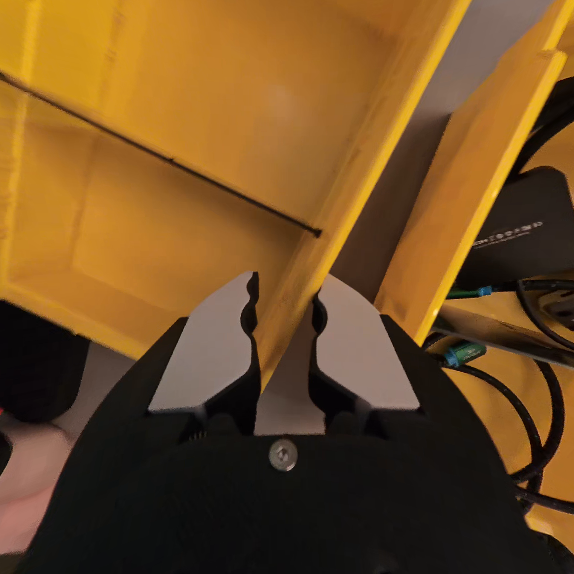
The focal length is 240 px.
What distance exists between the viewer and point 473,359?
0.199 metres

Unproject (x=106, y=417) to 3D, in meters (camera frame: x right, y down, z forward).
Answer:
(-0.046, 0.033, 0.061)

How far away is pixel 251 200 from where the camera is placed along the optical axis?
0.185m

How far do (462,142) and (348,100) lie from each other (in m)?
0.086

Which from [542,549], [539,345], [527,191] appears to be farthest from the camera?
[539,345]

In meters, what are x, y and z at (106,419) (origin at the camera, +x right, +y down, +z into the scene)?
(-0.045, 0.033, 0.060)

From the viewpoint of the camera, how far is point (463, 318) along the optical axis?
0.569ft

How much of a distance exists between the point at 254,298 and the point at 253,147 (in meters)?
0.133

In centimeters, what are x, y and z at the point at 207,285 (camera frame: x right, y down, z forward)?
(-7.3, -0.1, 22.2)

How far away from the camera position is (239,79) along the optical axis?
0.176m

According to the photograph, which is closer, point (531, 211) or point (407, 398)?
point (407, 398)

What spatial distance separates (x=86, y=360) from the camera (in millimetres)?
257

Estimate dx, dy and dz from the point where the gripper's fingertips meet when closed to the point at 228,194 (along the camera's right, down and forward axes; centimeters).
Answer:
(-4.7, -7.0, 5.3)

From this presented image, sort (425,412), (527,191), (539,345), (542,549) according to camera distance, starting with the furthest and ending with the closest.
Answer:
(539,345)
(527,191)
(425,412)
(542,549)

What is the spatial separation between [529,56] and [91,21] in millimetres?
248

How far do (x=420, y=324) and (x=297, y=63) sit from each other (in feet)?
0.633

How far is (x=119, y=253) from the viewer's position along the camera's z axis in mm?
220

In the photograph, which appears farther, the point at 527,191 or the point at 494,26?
the point at 494,26

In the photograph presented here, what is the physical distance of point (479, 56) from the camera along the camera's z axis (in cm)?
15.9

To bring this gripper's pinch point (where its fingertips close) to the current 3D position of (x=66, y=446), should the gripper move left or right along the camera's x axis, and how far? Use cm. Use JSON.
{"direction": "left", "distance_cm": 26.3}

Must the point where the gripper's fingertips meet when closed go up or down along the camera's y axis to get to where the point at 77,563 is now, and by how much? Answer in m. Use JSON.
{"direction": "down", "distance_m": 0.050}

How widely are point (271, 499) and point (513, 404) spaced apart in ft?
0.843

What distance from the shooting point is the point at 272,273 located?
213 mm

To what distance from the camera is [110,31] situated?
17.1 centimetres

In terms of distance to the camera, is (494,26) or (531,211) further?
(494,26)

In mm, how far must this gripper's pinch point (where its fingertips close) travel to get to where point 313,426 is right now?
190

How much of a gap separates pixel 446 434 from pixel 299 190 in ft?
0.584
